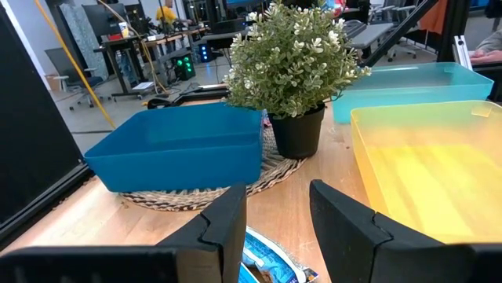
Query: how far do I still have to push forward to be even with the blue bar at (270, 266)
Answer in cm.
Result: 7.7 cm
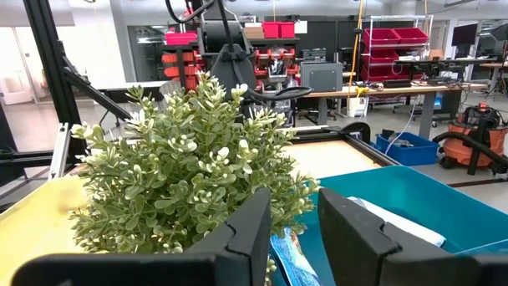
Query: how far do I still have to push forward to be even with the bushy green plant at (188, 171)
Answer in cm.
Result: 5.9 cm
